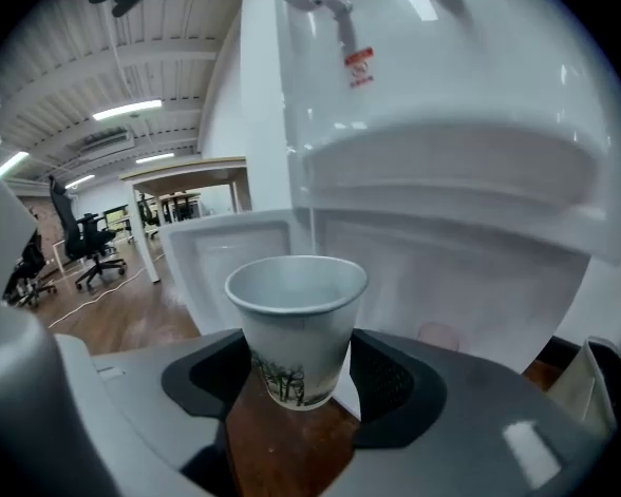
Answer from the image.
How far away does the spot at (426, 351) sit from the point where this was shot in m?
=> 0.050 metres from the camera.
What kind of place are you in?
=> An indoor office-like workspace
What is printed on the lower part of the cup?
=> A dark picture of trees
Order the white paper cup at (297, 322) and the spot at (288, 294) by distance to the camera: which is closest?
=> The white paper cup at (297, 322) is closer to the camera.
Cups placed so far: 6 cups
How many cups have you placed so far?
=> 6 cups
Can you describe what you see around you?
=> A paper cup is between the dark gripper fingers, in front of a glossy white appliance or fixture with an open panel. To the left, there is a room with a wooden floor, a table and black office chairs. Bright strip lights hang from the white ceiling.
